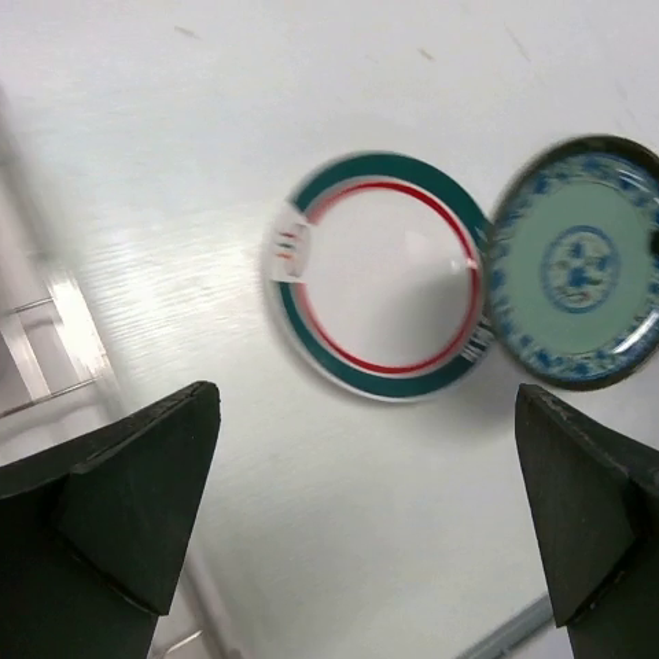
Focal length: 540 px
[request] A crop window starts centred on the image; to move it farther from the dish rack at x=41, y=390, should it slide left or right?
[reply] right
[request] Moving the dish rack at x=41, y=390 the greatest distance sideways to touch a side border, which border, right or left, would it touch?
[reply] right
